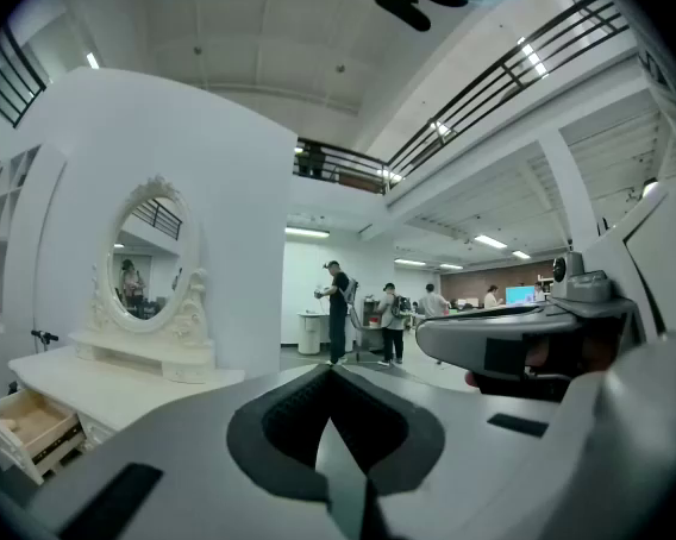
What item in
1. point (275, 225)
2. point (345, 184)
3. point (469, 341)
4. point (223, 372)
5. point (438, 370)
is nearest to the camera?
point (469, 341)

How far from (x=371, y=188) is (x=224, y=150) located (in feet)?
9.143

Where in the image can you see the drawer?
[27,427]

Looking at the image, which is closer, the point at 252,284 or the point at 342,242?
the point at 252,284

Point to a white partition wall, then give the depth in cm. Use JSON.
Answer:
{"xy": [230, 212], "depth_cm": 71.2}

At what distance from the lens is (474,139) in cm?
134.9

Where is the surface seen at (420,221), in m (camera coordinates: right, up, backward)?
(1.416, 0.829, -2.918)

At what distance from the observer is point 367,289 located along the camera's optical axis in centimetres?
363.5

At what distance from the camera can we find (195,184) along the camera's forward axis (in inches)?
25.49

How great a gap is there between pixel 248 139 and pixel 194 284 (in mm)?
777

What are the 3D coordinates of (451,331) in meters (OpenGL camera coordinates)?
(0.070, -0.037, -0.097)

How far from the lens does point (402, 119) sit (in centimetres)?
280.3

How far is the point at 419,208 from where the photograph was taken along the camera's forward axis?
2.376 m

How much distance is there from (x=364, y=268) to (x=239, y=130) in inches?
126.59

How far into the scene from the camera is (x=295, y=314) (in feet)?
10.303

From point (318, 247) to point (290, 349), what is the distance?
76.57 inches

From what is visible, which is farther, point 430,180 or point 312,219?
point 312,219

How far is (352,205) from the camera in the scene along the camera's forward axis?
8.868ft

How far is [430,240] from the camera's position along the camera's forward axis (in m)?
3.786
